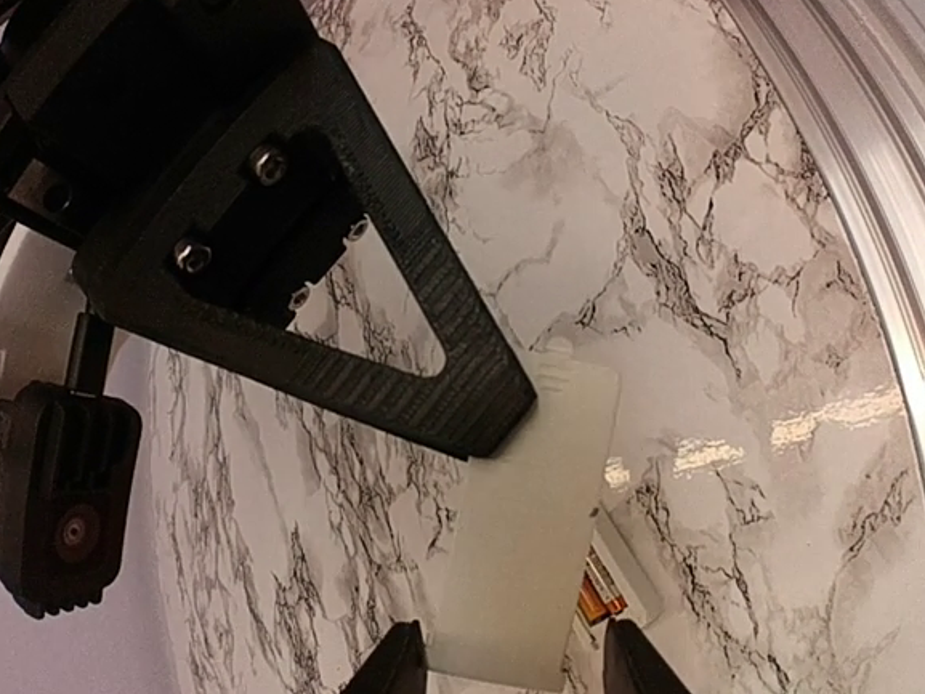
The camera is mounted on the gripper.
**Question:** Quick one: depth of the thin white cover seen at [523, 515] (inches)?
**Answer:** 3.5 in

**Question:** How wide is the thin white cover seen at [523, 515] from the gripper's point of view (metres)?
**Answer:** 0.022 m

